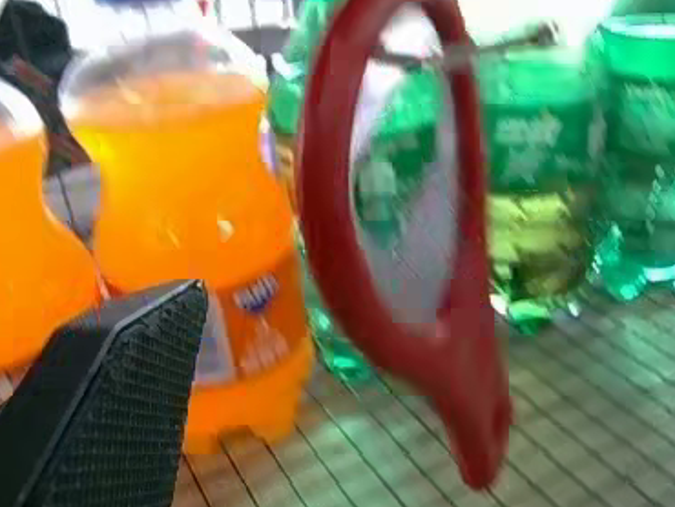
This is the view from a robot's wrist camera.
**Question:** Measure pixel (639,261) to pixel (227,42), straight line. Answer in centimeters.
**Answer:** 22 cm

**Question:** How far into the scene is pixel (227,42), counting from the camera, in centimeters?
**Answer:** 22 cm

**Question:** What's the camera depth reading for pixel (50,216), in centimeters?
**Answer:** 21 cm

